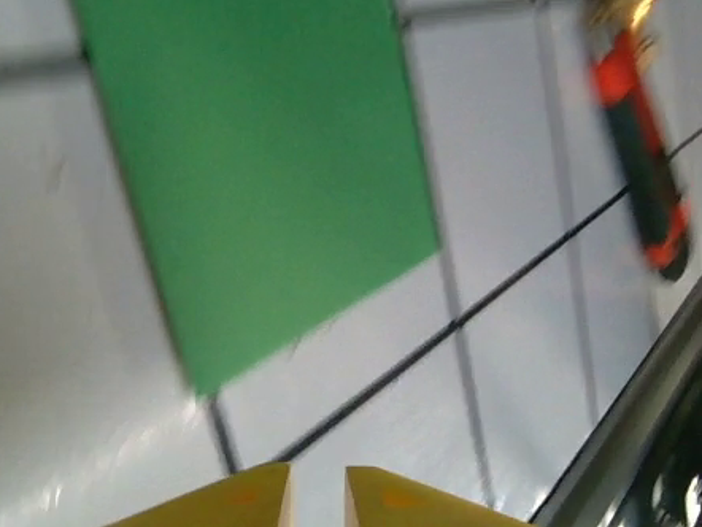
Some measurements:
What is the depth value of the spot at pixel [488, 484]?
About 0.235 meters from the camera.
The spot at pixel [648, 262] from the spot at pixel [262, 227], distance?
Straight line: 0.288 meters.
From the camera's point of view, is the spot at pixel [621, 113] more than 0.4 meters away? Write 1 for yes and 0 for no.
0
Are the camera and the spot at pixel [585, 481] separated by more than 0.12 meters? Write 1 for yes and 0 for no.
1
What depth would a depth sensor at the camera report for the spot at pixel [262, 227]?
That's 0.151 meters.
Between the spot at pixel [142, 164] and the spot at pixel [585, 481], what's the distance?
About 0.266 meters.
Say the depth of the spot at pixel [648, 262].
Estimated at 0.367 meters.
